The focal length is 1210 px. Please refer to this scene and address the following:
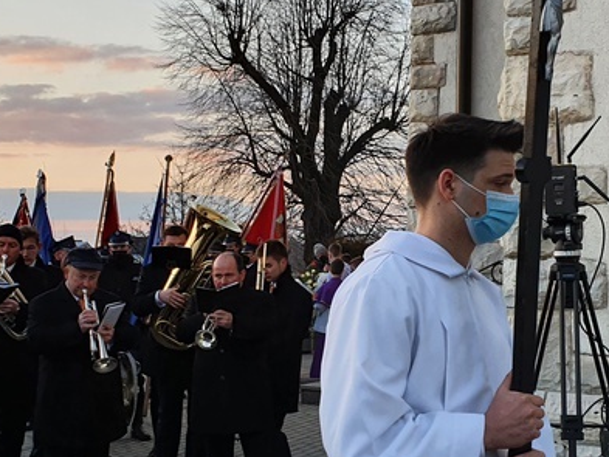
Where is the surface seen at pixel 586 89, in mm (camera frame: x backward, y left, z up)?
(-6718, -1547, 767)

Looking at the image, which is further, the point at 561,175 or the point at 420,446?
the point at 561,175

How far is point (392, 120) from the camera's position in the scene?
3672cm

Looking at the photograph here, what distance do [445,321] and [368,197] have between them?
3379cm

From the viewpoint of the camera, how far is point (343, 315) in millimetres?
3065

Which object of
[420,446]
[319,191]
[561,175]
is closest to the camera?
[420,446]

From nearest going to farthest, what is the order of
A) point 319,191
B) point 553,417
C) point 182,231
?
point 553,417 → point 182,231 → point 319,191

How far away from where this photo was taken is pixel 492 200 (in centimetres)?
326

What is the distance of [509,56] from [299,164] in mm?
29548

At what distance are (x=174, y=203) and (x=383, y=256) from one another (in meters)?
43.8

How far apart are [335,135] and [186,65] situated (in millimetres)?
5574

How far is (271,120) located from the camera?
36.8 m

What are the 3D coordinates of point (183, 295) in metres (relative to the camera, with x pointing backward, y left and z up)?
(-10.42, 1.04, -0.57)

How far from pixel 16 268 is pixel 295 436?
16.4ft

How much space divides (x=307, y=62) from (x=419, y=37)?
2746 centimetres

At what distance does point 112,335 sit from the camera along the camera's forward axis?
8632mm

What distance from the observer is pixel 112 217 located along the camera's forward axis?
51.3 feet

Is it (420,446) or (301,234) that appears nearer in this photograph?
(420,446)

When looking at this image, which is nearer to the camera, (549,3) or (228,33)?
(549,3)

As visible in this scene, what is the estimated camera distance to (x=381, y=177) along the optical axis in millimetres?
36966

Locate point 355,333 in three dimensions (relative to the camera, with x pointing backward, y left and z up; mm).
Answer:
(-2991, -125, -258)

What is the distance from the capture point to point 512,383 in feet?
9.77

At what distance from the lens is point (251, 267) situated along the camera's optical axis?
1196 centimetres
